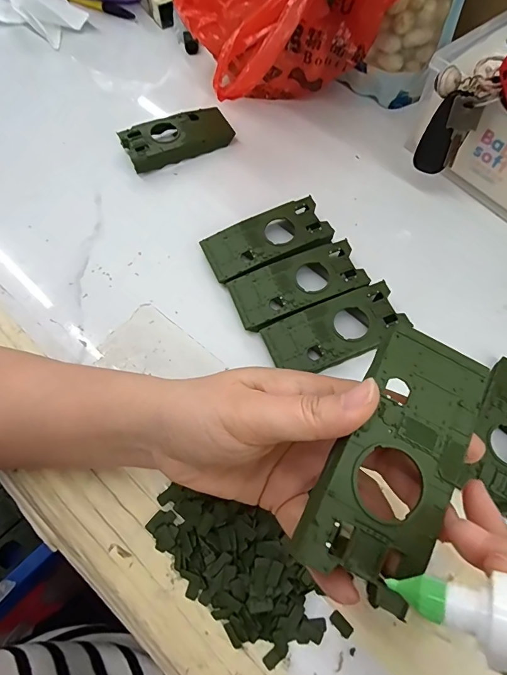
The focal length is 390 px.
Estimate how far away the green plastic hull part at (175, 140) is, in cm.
38.7
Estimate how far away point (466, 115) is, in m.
0.310
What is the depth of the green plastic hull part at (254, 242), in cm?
33.7
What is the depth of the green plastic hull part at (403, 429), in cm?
15.7
